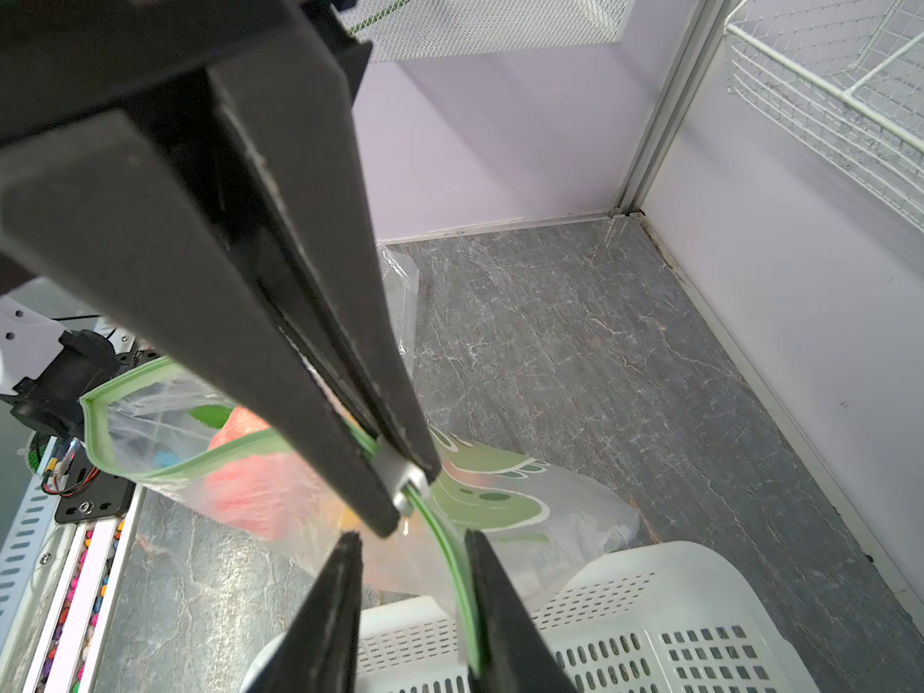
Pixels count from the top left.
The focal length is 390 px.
<question>how far from the grey zipper slider seen at (399, 474) are the gripper tips right now
A rough figure will do. Use a full sentence.</question>
<answer>The separation between the fingertips and the grey zipper slider seen at (399, 474) measures 23mm.</answer>
<question>Where is the green zipper strip seen at (454, 576) left-right relative to the gripper fingers, and how far? A rough figure will do. Use a full sentence.</question>
<answer>The sideways correction needed to align the end effector with the green zipper strip seen at (454, 576) is 10mm to the right.</answer>
